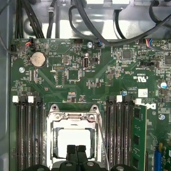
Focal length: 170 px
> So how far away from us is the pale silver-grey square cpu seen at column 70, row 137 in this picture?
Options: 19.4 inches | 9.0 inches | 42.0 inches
9.0 inches
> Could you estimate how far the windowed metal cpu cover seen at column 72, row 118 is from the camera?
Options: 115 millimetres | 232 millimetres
232 millimetres
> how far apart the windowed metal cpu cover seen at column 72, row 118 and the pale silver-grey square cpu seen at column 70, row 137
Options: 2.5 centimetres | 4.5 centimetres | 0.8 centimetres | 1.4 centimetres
2.5 centimetres
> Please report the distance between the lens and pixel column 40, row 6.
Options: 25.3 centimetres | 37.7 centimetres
25.3 centimetres
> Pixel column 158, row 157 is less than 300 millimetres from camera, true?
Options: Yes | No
Yes
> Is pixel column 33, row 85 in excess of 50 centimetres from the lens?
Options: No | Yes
No
